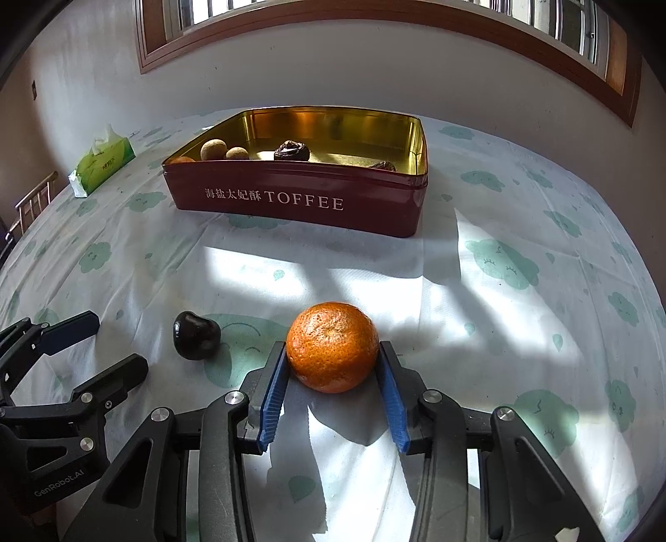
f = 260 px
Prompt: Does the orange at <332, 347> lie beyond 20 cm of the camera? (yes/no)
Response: no

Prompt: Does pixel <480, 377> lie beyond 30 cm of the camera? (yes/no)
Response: no

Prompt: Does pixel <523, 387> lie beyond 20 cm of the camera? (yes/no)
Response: no

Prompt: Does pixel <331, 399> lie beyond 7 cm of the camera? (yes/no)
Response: yes

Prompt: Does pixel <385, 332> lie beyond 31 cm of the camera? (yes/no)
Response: no

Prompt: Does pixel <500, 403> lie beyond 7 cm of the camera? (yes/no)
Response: yes

